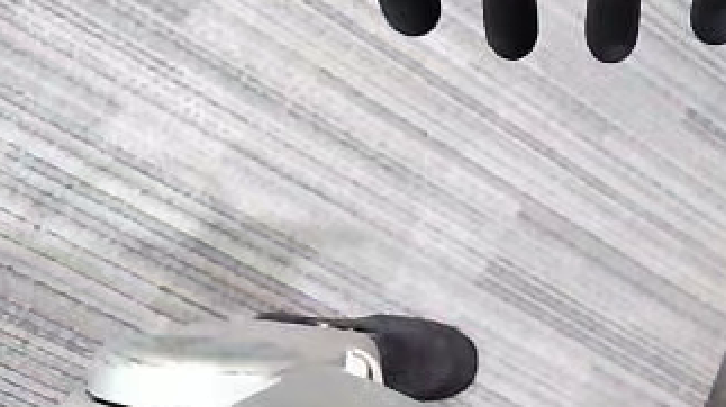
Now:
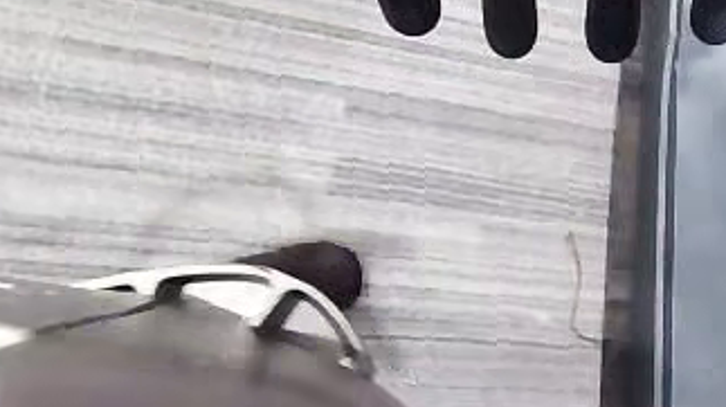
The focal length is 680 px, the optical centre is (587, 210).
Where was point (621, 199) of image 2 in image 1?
[724, 389]
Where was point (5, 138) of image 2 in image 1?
[239, 133]
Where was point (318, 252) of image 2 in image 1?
[448, 337]
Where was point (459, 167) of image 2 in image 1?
[594, 304]
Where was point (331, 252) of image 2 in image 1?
[453, 338]
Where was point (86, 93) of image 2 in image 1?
[320, 121]
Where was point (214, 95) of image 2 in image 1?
[420, 162]
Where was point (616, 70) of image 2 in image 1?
out of view
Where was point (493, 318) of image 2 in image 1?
out of view
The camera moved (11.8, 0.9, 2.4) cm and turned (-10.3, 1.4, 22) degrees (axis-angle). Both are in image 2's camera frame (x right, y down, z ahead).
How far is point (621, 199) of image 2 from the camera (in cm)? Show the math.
Match in image 1: (724, 389)
Lens distortion: small
Without the rotation = (724, 389) rotated by (10.3, -1.4, -22) degrees = (737, 206)
Disparity in x = 737 − 621 = 116 px
Pixels from centre = 737 − 587 = 150 px
Depth = (focal length × move right − pixels from centre × move ahead) / disparity = (680 × 11.8 − 150 × 2.4) / 116 = (8024 − 360) / 116 = 7664 / 116 = 66.1 cm
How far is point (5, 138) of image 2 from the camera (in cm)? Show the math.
Match in image 1: (239, 133)
Lens distortion: small
Without the rotation = (239, 133) rotated by (10.3, -1.4, -22) degrees = (184, 153)
Disparity in x = 184 − 5 = 179 px
Pixels from centre = 184 − 587 = -403 px
Depth = (focal length × move right − pixels from centre × move ahead) / disparity = (680 × 11.8 − (-403) × 2.4) / 179 = (8024 − (-967.2)) / 179 = 8991.2 / 179 = 50.2 cm
